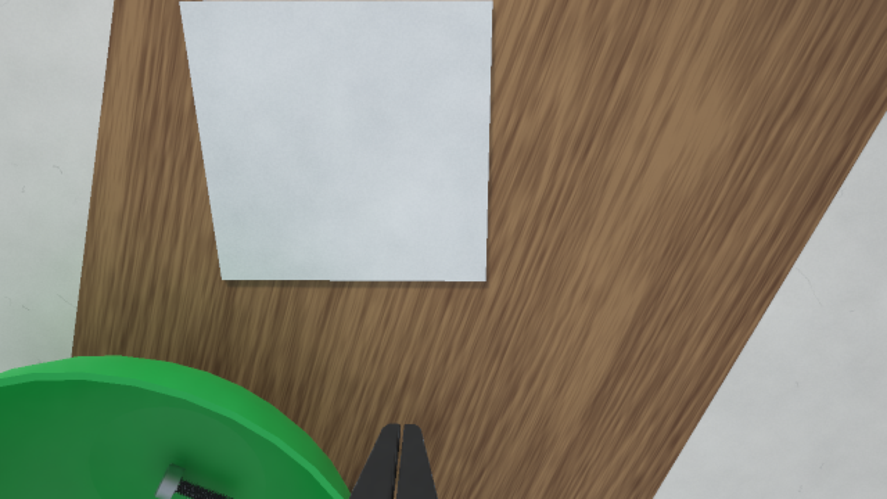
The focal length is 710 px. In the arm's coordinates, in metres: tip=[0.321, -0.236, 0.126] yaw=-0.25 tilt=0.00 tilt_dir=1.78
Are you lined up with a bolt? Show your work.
Bolt: pixel (183, 487)
Where the gripper would land: (425, 225)
Offset right in the picture ≈ -0.106 m
Offset up in the picture ≈ -0.124 m
Picture right, in the arm's axes = (cos(yaw), sin(yaw)) = (cos(-0.25), sin(-0.25)) = (0.969, -0.247)
Picture up, in the arm's axes = (-sin(yaw), cos(yaw)) = (0.247, 0.969)
Move = offset right · picture right + offset up · picture up = -0.106 · (0.969, -0.247) + (-0.124) · (0.247, 0.969) = (-0.133, -0.094) m
New position = tip + move = (0.321, -0.236) + (-0.133, -0.094) = (0.188, -0.330) m
Length of the move = √((-0.133)² + (-0.094)²) = 0.163 m
Lined up (within 0.02 m)? 0.163 ≥ 0.02, so no
